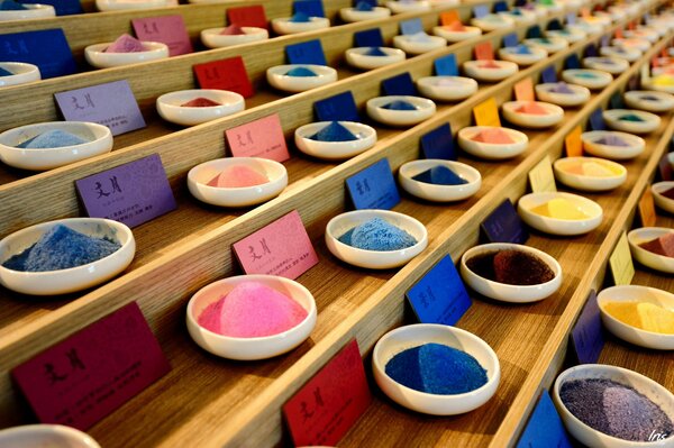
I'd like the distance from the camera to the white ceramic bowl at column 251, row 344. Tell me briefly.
525mm, roughly.
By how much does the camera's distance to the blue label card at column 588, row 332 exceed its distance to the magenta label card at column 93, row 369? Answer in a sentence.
My estimate is 174mm.
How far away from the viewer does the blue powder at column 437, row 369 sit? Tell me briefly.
Close to 557mm.
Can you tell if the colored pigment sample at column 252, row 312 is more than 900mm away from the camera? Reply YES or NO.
NO
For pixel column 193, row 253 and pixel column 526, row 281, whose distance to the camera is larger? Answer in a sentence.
I'd go with pixel column 526, row 281.
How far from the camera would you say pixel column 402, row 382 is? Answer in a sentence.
I'd say 559mm.
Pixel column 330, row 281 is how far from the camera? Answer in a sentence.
The camera is 633mm from pixel column 330, row 281.
